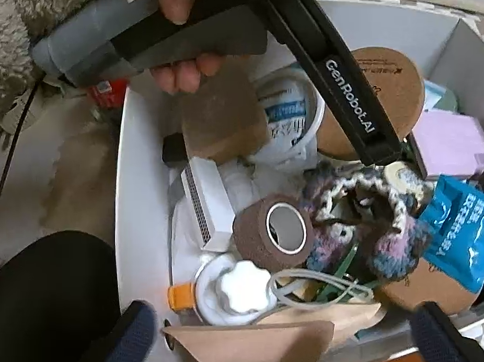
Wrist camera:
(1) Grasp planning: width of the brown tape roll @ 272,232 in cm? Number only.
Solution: 4.5
